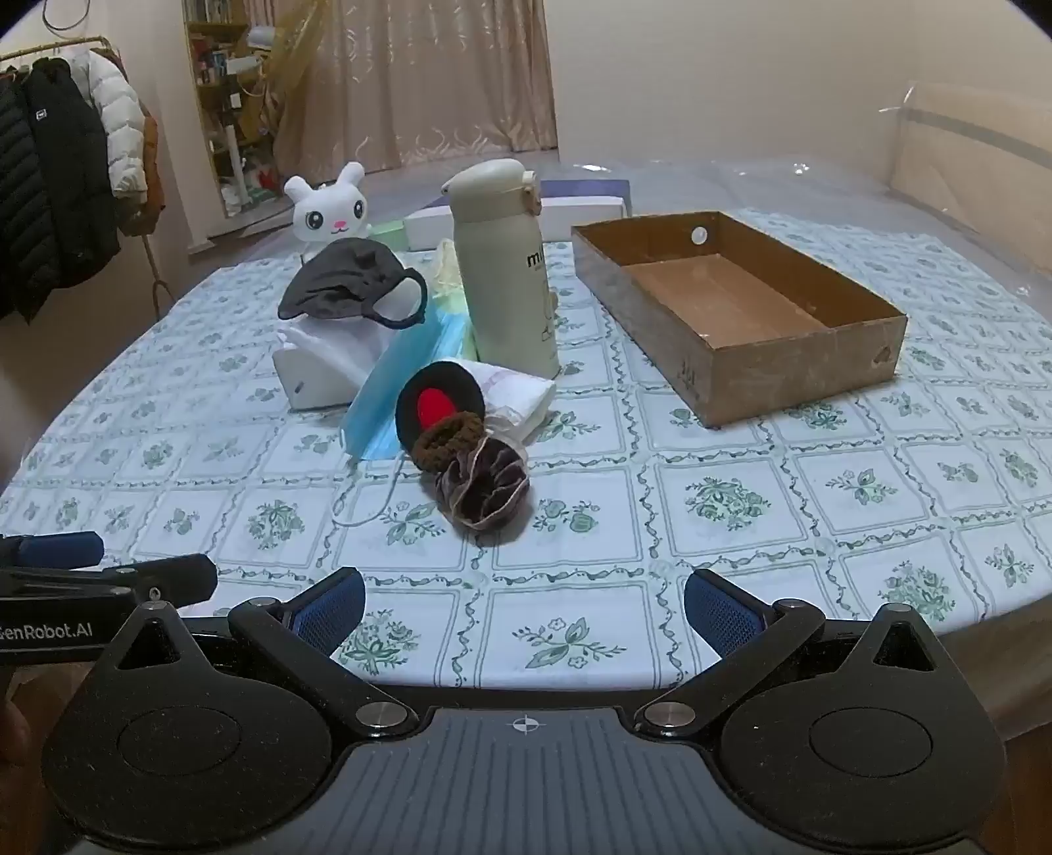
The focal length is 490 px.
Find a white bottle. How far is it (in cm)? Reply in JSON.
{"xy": [494, 200], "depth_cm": 30.5}
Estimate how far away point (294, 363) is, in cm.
38.2
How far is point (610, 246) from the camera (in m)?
0.56
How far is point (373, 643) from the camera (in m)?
0.23
